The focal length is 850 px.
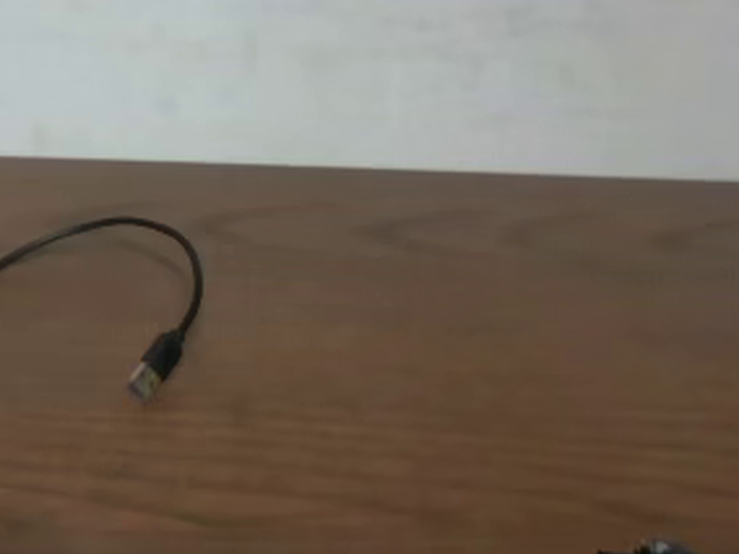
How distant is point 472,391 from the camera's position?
423 millimetres

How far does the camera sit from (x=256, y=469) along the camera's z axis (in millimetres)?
347

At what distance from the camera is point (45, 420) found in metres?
0.347

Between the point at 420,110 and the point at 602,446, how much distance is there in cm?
30.6

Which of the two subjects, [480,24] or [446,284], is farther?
[480,24]

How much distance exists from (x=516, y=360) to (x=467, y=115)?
0.806 ft

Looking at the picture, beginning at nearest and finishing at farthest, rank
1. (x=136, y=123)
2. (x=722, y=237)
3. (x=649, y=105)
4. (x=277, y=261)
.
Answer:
1. (x=277, y=261)
2. (x=136, y=123)
3. (x=722, y=237)
4. (x=649, y=105)

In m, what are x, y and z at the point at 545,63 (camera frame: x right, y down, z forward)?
(0.120, -0.151, 0.635)

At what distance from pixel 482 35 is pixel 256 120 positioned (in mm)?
167

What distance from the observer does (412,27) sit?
0.598m

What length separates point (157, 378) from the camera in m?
0.377

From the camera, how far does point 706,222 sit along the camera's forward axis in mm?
647

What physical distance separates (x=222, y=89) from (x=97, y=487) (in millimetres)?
340

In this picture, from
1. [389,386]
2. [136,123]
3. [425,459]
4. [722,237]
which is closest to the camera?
[425,459]

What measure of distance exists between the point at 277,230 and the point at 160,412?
194mm

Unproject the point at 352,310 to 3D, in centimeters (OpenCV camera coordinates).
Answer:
(-1.1, 1.9, 46.6)

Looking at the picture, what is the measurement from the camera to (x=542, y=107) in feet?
2.134

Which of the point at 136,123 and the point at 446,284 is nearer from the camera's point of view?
the point at 446,284

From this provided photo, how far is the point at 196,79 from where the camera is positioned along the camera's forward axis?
0.577 m

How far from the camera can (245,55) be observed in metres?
0.578

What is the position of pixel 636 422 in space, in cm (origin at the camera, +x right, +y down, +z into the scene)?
(12.1, 6.9, 42.4)

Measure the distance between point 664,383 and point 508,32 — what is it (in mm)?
280

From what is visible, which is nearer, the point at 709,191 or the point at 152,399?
the point at 152,399
